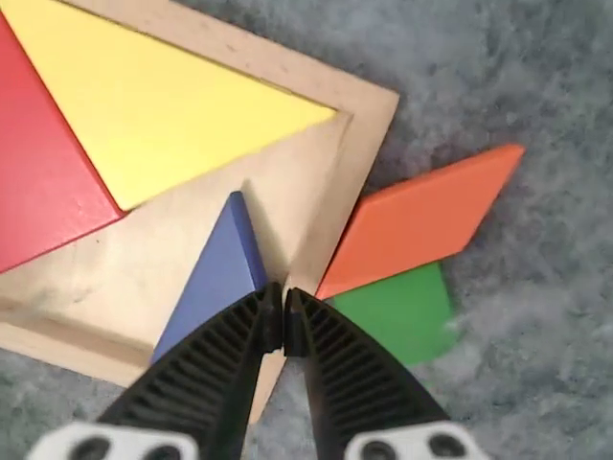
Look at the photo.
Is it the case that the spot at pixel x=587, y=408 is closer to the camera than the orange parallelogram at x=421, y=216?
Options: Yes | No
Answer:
No
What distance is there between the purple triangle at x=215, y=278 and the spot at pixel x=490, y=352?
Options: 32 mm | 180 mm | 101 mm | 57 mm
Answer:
101 mm
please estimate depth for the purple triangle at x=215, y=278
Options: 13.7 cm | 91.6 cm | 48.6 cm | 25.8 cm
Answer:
13.7 cm
